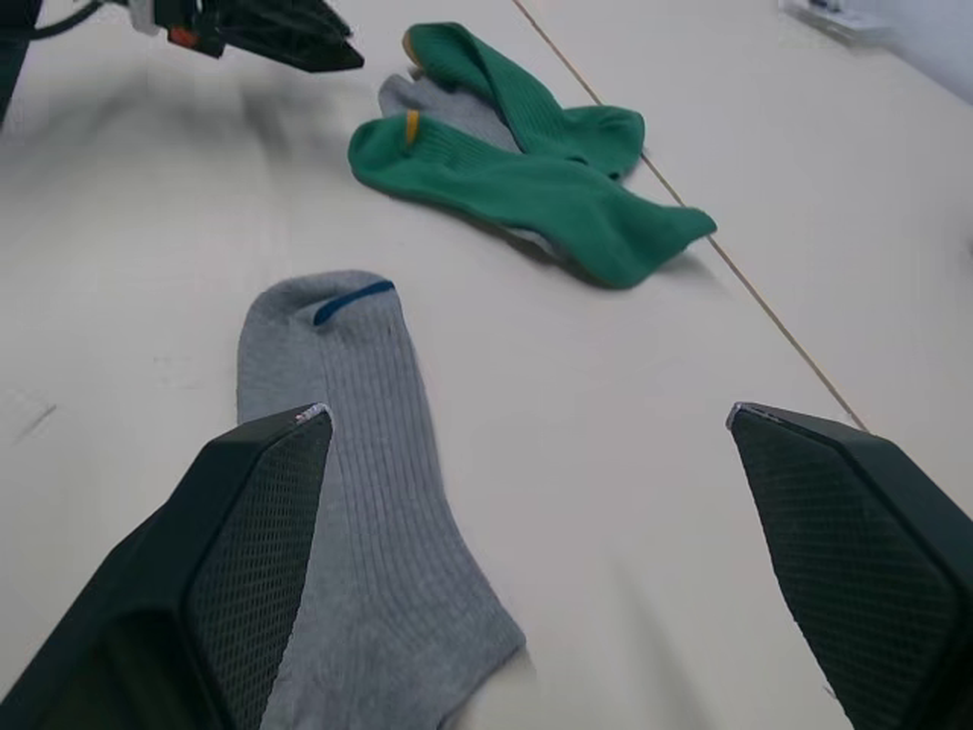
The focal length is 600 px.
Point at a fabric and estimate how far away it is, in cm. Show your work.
Location: (602, 137)
Edge pixels: (403, 45), (638, 161)
Size in pixels = √((638 - 403)² + (161 - 45)²) = 262 px
Real size ≈ 17.9 cm
Distance from the camera = focal length · real size / size in pixels = 600 · 17.9 / 262 = 41.0 cm
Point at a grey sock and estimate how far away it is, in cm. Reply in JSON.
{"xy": [458, 107], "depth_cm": 39.5}
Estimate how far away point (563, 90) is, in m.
0.457
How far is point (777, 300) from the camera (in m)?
0.334
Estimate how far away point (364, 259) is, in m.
0.304
